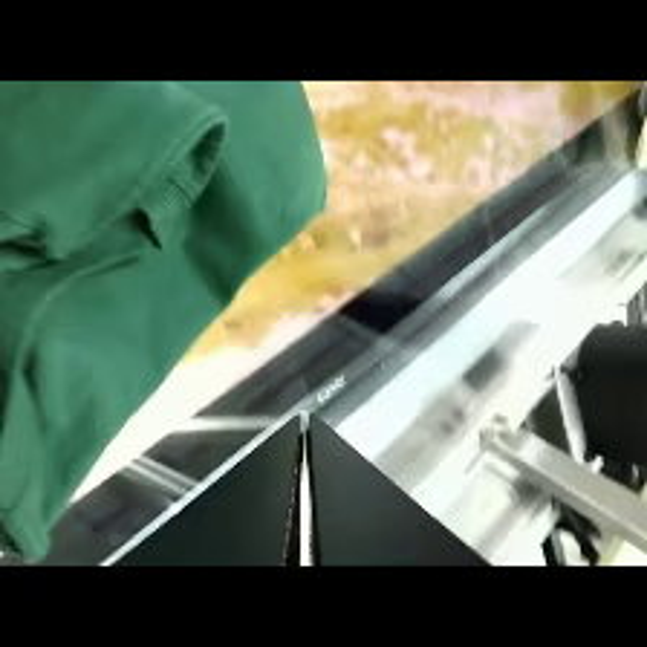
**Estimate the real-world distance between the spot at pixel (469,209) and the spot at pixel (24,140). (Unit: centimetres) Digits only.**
40.4

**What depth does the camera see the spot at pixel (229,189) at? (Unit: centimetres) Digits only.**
37.1

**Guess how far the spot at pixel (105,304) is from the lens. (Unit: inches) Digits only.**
13.5

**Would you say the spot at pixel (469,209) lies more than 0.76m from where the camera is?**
No

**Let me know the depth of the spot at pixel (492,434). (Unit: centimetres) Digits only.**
58.9

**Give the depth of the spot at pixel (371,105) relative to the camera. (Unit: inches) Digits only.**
19.8

